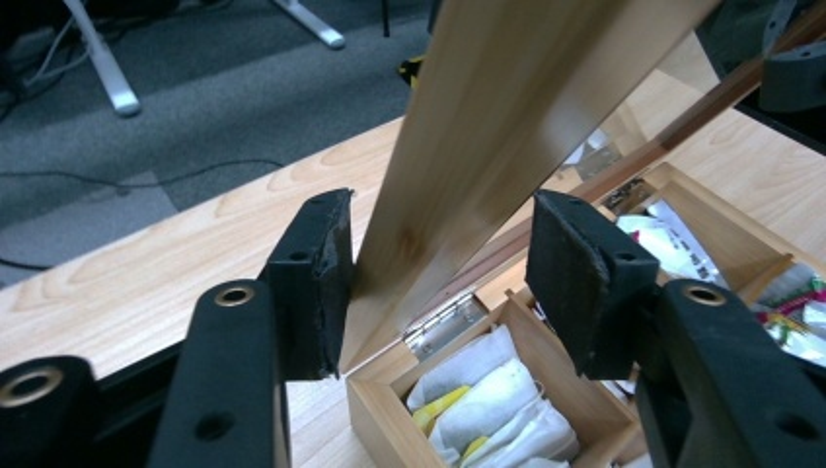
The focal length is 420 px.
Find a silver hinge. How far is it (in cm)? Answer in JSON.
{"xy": [437, 330], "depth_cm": 17.9}
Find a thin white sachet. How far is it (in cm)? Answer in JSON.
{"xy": [538, 433], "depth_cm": 17.6}
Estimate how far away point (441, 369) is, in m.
0.19
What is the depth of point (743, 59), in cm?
19.9
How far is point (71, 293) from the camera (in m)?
0.25
